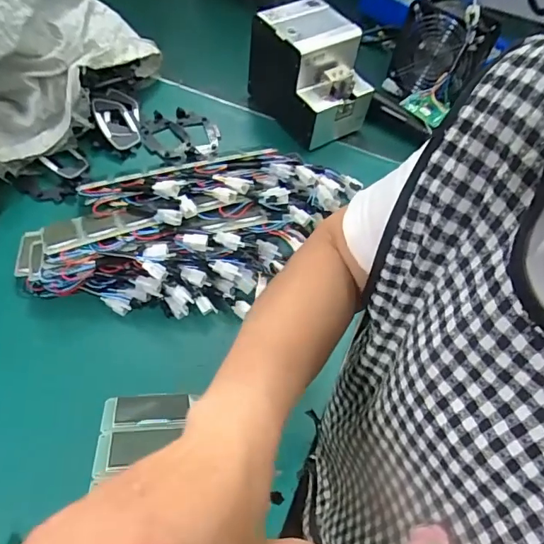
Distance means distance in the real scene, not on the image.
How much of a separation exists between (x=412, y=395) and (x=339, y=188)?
471 millimetres

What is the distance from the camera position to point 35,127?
706 mm

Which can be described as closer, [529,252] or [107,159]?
[529,252]

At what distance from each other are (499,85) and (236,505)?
25.3 centimetres

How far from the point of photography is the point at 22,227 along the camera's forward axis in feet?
2.157

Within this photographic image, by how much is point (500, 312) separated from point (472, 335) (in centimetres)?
2.1

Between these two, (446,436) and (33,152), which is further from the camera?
(33,152)

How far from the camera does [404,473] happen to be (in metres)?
0.295

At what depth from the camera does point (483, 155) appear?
260 millimetres

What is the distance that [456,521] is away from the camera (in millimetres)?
253

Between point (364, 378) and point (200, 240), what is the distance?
0.308 meters

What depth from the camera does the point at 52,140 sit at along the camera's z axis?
719mm

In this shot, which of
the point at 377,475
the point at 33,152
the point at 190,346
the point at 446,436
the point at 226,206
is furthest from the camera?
the point at 33,152

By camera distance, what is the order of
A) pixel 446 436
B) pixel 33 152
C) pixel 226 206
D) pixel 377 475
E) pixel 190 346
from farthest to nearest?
pixel 33 152, pixel 226 206, pixel 190 346, pixel 377 475, pixel 446 436

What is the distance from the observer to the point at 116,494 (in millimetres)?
181

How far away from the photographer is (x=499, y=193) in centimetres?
24.9

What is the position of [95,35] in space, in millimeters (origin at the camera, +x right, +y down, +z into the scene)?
(-298, -398, 803)

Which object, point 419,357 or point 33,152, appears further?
point 33,152

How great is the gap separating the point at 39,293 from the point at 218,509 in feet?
1.674

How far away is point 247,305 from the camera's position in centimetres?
59.6

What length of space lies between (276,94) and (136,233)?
424 mm

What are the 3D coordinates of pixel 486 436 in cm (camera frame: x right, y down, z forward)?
(10.7, 8.3, 23.1)

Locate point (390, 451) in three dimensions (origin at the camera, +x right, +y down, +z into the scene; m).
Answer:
(0.079, 0.121, 0.309)
